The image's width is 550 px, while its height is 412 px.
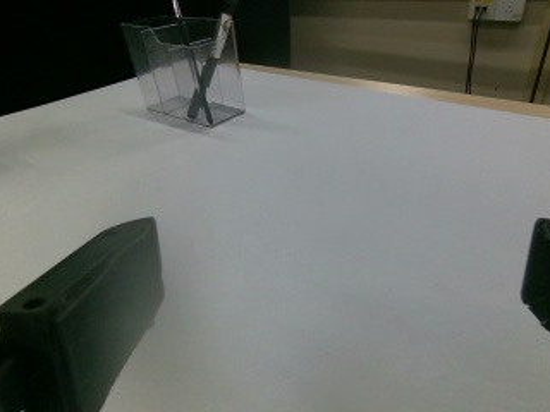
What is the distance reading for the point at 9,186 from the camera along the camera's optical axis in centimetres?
34.9

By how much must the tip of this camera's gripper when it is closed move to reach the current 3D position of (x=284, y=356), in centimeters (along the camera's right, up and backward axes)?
(-1.4, -6.3, -6.1)

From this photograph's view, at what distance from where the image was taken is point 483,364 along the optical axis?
15.4cm

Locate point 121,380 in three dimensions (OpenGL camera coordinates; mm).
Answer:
(-69, -79, -174)

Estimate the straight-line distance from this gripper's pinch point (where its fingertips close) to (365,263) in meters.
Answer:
0.112

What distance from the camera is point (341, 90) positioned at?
48.2cm

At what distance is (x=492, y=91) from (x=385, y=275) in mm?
1403

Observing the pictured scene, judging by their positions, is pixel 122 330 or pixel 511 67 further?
pixel 511 67

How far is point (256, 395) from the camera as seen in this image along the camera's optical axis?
15.8 cm

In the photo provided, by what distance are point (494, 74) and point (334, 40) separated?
0.658 meters

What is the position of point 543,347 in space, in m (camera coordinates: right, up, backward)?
(0.120, -0.063, -0.156)

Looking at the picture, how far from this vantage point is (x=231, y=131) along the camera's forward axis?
401 mm

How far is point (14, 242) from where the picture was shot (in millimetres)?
275

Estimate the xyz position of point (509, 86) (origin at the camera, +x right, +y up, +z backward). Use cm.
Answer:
(84.2, 42.9, -126.4)

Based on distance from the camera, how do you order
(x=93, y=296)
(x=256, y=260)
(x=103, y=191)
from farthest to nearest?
(x=103, y=191) → (x=256, y=260) → (x=93, y=296)

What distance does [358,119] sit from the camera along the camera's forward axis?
1.290 ft

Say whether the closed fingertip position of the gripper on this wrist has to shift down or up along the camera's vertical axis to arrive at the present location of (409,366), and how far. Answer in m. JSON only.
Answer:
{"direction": "down", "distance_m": 0.064}

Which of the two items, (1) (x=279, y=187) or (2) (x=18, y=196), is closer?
(1) (x=279, y=187)

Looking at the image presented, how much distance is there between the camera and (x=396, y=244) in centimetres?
22.4

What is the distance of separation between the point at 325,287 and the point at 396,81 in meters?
1.489

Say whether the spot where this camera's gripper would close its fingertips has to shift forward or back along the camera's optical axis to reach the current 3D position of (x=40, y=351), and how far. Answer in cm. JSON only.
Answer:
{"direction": "back", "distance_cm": 5.4}

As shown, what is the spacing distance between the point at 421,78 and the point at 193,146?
132.2 cm

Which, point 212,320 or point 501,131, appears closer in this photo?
point 212,320

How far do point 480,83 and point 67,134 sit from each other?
1370mm

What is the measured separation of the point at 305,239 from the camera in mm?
239

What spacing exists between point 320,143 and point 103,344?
12.13 inches

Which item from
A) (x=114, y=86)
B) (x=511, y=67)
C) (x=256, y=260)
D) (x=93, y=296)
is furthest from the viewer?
(x=511, y=67)
